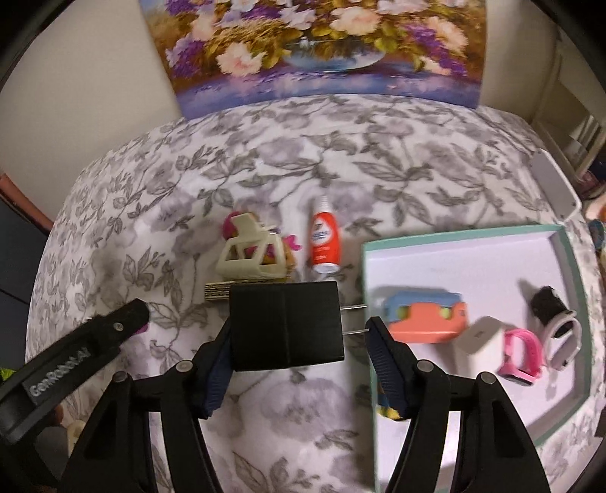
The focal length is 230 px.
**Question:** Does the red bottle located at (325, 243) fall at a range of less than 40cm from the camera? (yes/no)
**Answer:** yes

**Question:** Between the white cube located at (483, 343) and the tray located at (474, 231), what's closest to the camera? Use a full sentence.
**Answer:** From the camera's viewpoint, the closer of the white cube located at (483, 343) and the tray located at (474, 231) is the white cube.

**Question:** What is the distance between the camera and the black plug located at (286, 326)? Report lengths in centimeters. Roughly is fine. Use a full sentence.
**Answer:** The black plug located at (286, 326) sits 10cm from the camera.

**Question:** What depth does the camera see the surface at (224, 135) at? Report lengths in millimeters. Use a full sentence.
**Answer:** The distance between the lens and the surface at (224, 135) is 321mm.

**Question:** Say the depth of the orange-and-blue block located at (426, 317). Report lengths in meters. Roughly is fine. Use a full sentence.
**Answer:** The orange-and-blue block located at (426, 317) appears at a camera distance of 0.16m.

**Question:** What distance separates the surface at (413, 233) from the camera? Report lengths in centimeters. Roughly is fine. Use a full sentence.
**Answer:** The distance between the lens and the surface at (413, 233) is 21cm.

